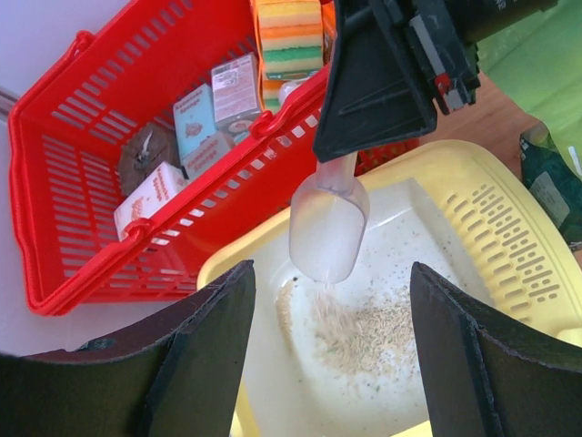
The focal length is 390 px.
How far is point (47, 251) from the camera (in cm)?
41.7
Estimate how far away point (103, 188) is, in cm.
55.6
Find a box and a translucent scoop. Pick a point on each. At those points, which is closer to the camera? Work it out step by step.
Box: pixel (163, 184), depth ≈ 49.4 cm
Translucent scoop: pixel (329, 200), depth ≈ 27.6 cm
Depths: 27.6 < 49.4
Closer: translucent scoop
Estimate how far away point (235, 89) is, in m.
0.540
